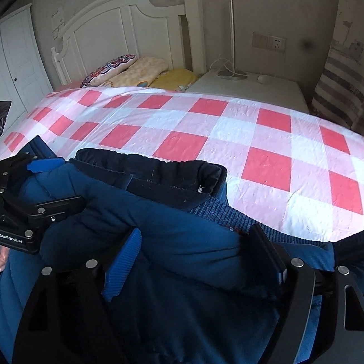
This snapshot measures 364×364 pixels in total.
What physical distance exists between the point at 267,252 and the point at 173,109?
0.274 m

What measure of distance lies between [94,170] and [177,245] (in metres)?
0.119

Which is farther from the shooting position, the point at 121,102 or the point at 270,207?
the point at 121,102

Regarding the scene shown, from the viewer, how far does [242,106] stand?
10.53 inches

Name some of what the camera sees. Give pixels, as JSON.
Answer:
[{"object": "ribbed hem band", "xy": [219, 212]}]

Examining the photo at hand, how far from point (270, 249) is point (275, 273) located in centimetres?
1.5

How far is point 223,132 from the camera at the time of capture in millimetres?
230

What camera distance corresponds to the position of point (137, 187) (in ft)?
0.462

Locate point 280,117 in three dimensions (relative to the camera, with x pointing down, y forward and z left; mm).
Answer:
(-109, 239, -162)

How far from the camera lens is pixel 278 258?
2.70 inches

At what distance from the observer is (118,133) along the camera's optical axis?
0.271 meters

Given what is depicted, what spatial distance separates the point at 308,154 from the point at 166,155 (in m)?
0.191

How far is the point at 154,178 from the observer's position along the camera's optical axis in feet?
0.569

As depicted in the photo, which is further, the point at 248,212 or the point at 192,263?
the point at 248,212

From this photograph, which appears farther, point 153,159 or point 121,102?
point 121,102

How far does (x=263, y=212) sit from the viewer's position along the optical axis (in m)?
0.152

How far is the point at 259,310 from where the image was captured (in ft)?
0.246

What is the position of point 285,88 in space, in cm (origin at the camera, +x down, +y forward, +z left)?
(-44.9, 62.0, -47.4)
